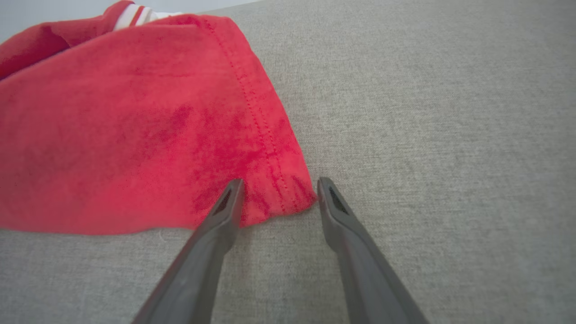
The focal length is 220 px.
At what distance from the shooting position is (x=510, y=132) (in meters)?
0.11

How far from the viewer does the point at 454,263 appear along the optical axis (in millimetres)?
85

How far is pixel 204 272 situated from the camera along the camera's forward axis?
68 mm

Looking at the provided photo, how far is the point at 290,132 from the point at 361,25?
14.2 centimetres

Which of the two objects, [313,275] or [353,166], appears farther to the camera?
[353,166]

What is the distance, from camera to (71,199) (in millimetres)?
111

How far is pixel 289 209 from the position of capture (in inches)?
4.19

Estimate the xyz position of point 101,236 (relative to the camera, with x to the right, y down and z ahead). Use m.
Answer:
(-0.103, 0.030, 0.116)

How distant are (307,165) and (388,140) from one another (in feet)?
0.15

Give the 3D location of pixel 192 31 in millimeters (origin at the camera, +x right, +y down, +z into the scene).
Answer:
(-56, -86, 124)

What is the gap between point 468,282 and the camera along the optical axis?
0.08m

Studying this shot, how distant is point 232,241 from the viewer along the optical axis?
3.50 inches

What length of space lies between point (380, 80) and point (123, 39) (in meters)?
0.15

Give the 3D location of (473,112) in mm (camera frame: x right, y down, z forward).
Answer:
(102, -38, 117)

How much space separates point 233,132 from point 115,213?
7.5cm

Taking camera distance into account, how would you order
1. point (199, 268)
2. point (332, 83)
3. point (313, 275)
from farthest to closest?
point (332, 83)
point (313, 275)
point (199, 268)

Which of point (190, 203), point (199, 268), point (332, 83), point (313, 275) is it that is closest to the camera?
point (199, 268)

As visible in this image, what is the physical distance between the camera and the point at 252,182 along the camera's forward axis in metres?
0.11

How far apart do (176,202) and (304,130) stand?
3.13 inches

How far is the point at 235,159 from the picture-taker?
4.46 inches

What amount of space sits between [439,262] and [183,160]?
12.5 cm

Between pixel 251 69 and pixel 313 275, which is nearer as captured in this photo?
pixel 313 275

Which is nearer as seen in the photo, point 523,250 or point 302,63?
point 523,250
